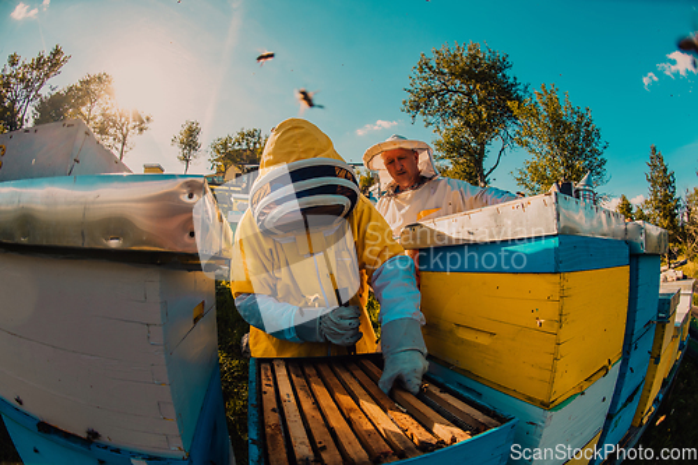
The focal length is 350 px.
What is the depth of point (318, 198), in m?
0.963
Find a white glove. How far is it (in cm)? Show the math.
Pixel: (330, 324)
Edge pixels: (296, 324), (359, 324)
Size in pixels = 359 - 296 = 63 px
True size ~ 18.8 cm
Distance from the camera = focal length * true size / size in pixels = 350 * 18.8 / 63 = 104.4 cm
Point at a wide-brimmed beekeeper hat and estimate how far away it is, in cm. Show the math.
Pixel: (392, 144)
Edge pixels: (363, 158), (432, 157)
Size in pixels = sqrt((432 - 363)**2 + (158 - 157)**2) = 69 px
True size ~ 40.7 cm
Distance from the camera = focal length * true size / size in pixels = 350 * 40.7 / 69 = 206.4 cm
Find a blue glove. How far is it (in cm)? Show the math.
Pixel: (402, 355)
Edge pixels: (402, 319), (404, 386)
Size in pixels = sqrt((404 - 402)**2 + (386 - 319)**2) = 67 px
True size ~ 18.3 cm
Distance from the camera = focal length * true size / size in pixels = 350 * 18.3 / 67 = 95.6 cm
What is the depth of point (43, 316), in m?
0.786
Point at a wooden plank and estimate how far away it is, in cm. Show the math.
Pixel: (420, 409)
Edge pixels: (359, 362), (464, 440)
Size in pixels = sqrt((464 - 359)**2 + (440 - 362)**2) = 131 px
True size ~ 29.3 cm
Distance from the camera = focal length * true size / size in pixels = 350 * 29.3 / 131 = 78.3 cm
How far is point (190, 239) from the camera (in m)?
0.707
